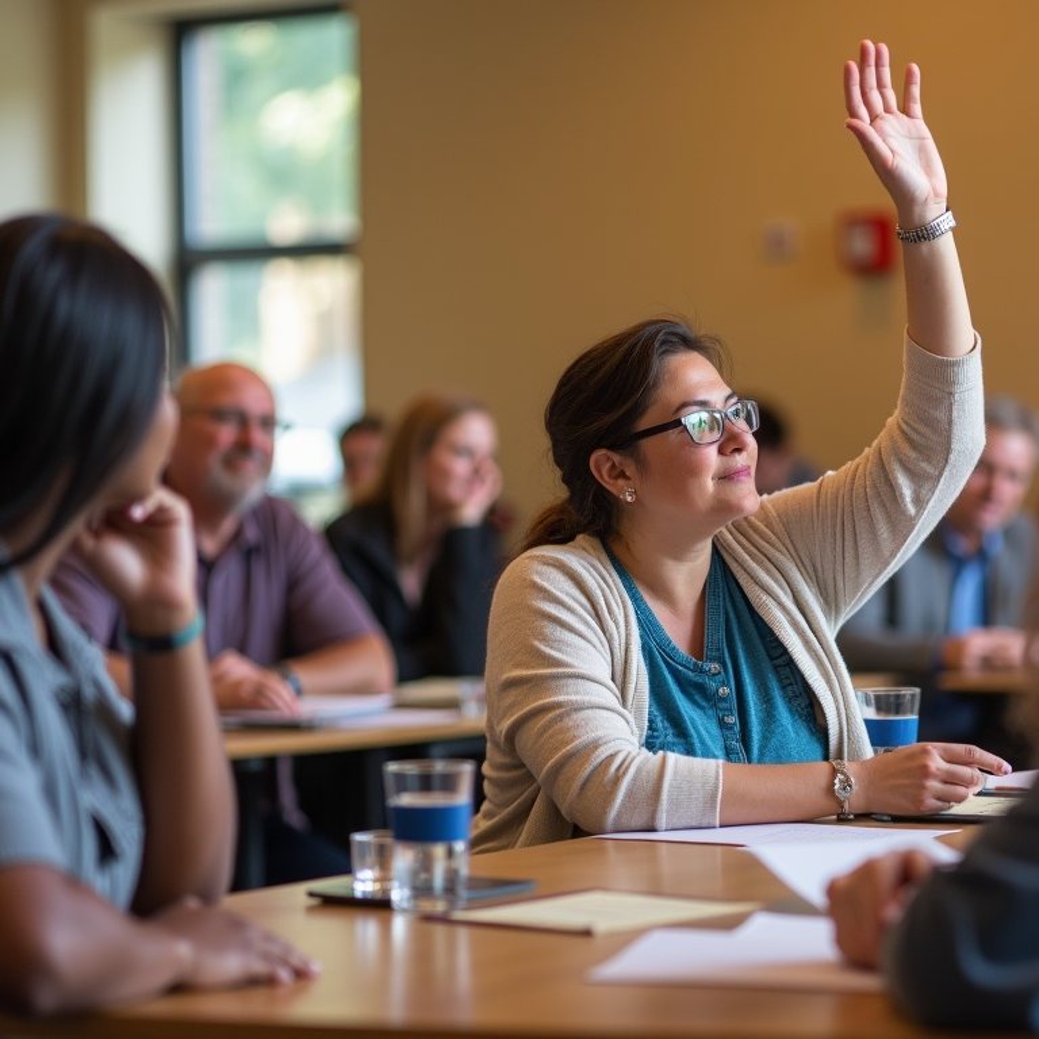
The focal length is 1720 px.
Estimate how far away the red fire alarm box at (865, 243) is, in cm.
627.0
